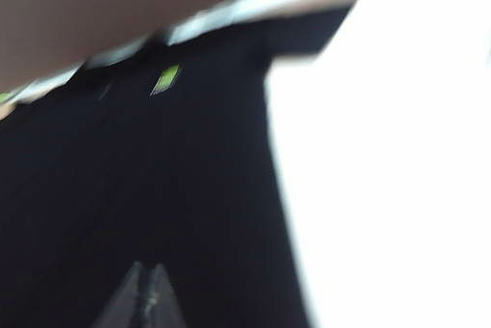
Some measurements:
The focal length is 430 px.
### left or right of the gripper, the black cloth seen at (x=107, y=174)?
Should be left.

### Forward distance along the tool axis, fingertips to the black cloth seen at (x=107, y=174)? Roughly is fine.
30 centimeters from the fingertips.

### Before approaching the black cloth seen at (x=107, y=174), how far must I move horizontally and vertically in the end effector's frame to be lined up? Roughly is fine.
You'd move 9 centimeters left and 22 centimeters down.

